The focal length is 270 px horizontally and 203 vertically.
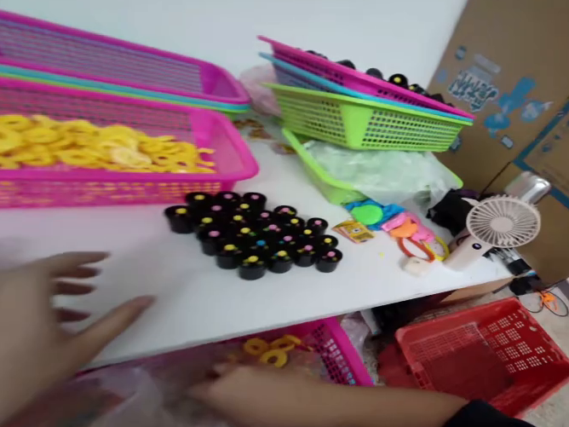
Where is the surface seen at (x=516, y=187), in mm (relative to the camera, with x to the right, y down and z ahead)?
(321, -60, 313)

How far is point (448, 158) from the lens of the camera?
0.716 meters

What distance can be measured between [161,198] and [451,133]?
49.8cm

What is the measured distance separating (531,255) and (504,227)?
29.5cm

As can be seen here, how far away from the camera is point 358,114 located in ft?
1.325

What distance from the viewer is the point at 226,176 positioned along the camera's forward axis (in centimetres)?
49.3

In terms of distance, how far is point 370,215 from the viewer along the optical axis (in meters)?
0.501

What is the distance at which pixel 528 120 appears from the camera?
1.382 ft

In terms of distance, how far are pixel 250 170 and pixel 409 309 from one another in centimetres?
90.4

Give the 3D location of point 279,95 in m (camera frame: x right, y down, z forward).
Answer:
(0.000, -0.258, 0.538)

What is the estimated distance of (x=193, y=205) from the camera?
47.1 centimetres

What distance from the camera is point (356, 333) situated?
85.3 cm

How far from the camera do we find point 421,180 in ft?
1.538

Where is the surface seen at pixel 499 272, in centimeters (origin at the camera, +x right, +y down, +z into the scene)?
(39.2, 15.0, 41.4)

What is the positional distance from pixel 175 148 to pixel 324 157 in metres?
0.233

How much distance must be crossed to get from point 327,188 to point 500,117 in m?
0.446

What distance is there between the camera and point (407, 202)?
1.675ft
